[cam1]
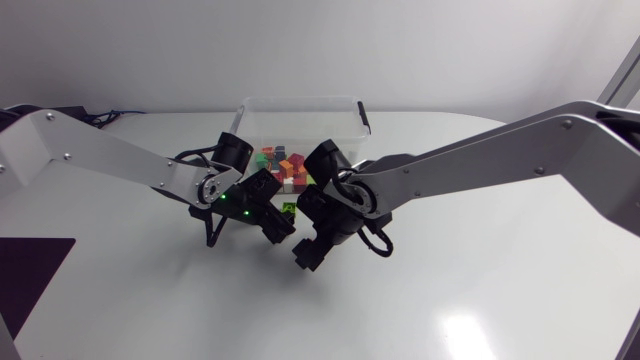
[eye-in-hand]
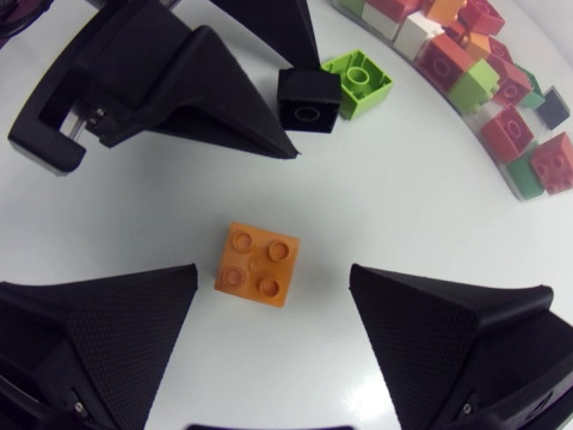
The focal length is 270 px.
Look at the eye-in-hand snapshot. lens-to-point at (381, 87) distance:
5.2 inches
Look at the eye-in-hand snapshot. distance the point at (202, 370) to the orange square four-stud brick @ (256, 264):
2.7 inches
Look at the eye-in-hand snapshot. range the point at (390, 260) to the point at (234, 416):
4.7 inches
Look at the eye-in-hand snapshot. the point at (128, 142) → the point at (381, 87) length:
6.0 inches
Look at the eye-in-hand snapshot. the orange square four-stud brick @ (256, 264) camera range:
4.5 inches
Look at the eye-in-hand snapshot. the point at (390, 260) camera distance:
5.3 inches
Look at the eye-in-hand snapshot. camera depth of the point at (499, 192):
5.8 inches
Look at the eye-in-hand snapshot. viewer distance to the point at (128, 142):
5.7 inches
